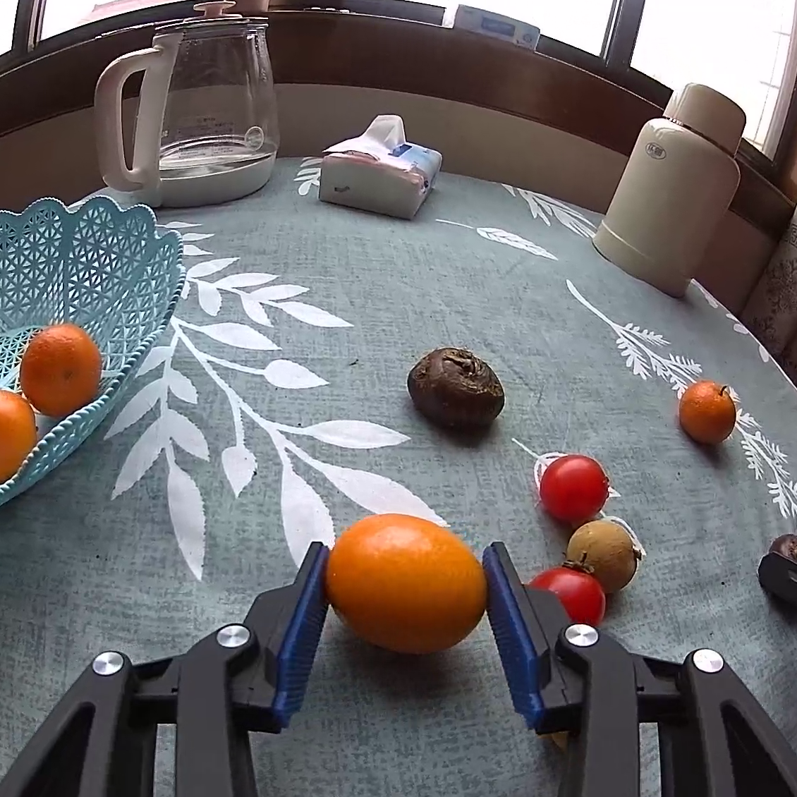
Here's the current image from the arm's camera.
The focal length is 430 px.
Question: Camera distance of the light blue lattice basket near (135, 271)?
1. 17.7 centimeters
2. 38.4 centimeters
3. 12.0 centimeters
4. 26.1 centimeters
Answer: 1

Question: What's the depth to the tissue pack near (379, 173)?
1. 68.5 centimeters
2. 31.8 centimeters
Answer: 2

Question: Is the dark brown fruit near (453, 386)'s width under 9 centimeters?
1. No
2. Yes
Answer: 2

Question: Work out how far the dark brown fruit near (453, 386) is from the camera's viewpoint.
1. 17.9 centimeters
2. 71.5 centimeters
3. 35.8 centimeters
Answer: 1

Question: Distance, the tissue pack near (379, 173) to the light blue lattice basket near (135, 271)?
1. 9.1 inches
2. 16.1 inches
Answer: 1

